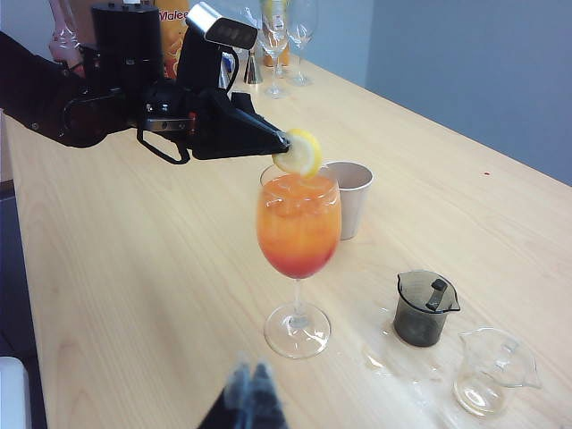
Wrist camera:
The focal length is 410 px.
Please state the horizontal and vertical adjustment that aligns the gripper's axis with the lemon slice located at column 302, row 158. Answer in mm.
Shift 13 mm right and 61 mm down.
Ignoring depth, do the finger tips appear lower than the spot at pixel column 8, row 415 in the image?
No.
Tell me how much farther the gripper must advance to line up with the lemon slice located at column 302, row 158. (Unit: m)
Close to 0.261 m.
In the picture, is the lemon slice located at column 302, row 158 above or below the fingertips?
The lemon slice located at column 302, row 158 appears above the fingertips in the picture.
